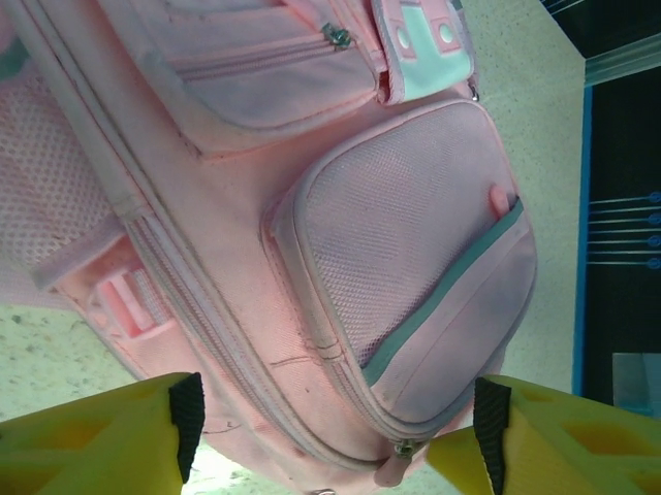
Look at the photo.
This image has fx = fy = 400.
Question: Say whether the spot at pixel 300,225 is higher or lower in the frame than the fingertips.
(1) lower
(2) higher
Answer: 2

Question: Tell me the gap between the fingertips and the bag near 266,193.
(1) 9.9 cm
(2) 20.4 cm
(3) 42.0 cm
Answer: 1

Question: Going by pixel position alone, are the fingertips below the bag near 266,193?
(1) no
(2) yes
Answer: 2

